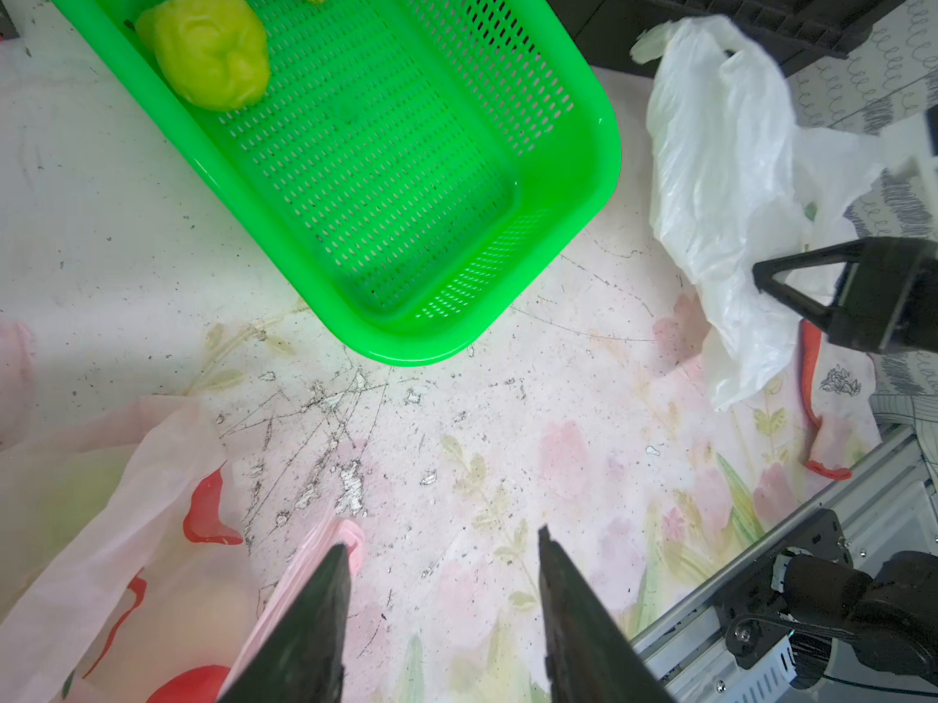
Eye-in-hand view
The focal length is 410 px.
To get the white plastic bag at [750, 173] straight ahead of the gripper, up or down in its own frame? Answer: Up.
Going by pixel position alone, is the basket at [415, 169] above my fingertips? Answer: Yes.
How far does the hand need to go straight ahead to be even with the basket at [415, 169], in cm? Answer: Around 31.3cm.
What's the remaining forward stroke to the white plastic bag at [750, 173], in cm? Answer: Around 28.7cm.
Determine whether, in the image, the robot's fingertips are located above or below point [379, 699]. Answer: Above.
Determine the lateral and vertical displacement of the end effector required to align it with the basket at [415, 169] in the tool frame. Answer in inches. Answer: 1.0in to the left, 2.0in up.
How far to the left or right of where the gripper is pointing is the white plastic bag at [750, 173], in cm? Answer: 24.8cm to the right.
